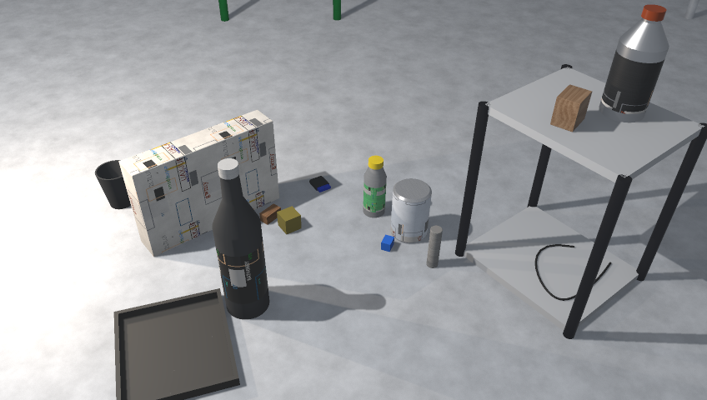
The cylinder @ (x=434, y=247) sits 112 cm from the camera.
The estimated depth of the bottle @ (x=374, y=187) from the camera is 121 cm.
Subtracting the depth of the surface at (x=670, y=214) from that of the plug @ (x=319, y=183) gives 31 cm.
